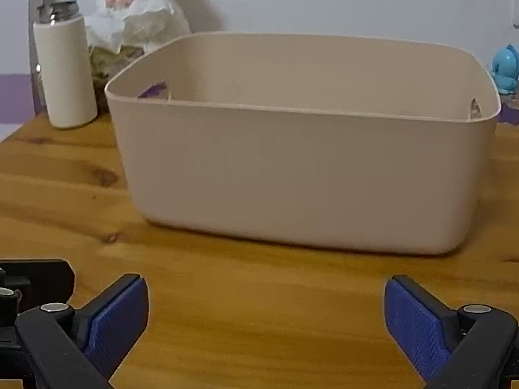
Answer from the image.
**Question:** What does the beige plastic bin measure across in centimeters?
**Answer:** About 26.6 cm.

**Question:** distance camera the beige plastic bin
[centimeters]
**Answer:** About 32.7 cm.

